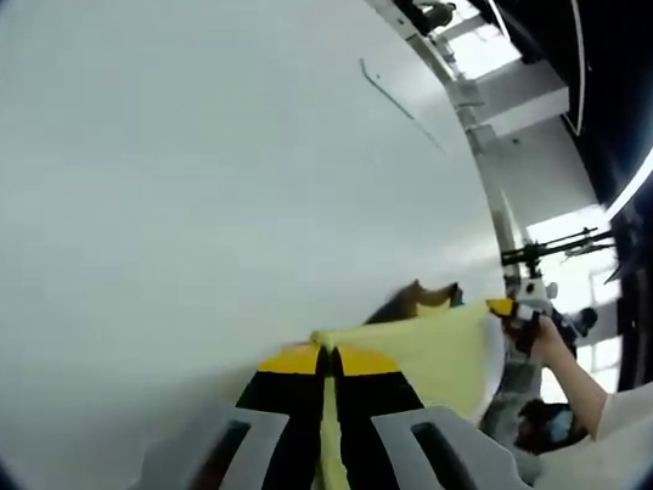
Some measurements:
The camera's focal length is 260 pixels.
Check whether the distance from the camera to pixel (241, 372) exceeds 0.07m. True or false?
True.
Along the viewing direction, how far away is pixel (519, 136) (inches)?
About 140.4in.
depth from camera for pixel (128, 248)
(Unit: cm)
About 8.6cm.
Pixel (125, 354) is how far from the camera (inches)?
About 2.9in.
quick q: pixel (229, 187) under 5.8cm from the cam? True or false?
False.
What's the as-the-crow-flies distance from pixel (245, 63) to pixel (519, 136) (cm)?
About 541.9cm.
